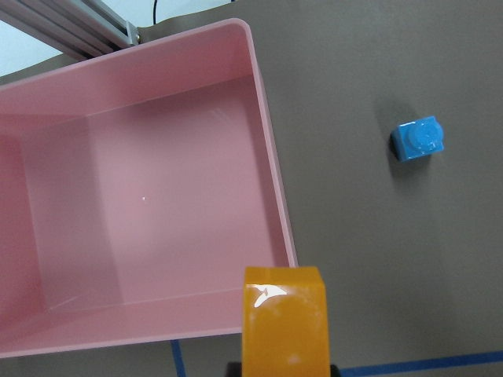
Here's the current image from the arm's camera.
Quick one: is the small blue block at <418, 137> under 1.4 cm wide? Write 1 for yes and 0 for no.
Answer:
0
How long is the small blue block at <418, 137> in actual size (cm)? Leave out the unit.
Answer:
4.4
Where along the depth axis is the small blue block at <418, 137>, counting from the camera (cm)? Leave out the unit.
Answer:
30.2
